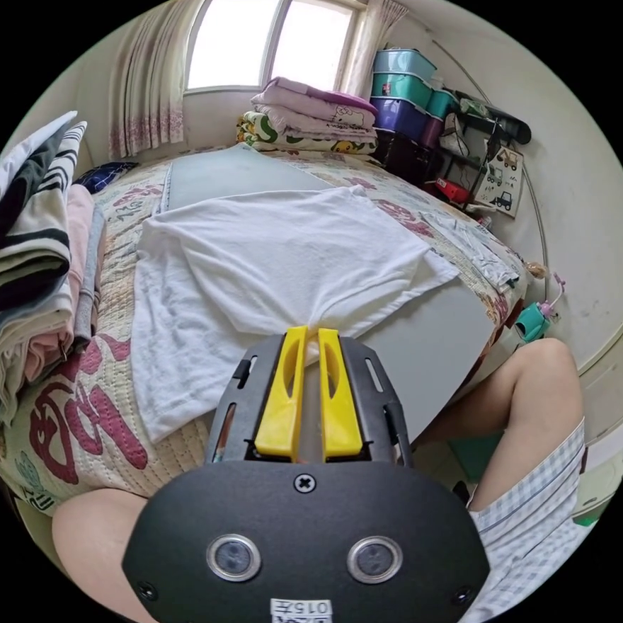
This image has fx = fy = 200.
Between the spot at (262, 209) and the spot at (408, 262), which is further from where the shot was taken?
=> the spot at (262, 209)
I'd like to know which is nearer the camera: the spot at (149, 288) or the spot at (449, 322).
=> the spot at (149, 288)
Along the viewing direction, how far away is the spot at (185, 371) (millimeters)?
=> 123 mm
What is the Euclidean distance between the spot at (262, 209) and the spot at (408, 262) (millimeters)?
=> 234 mm
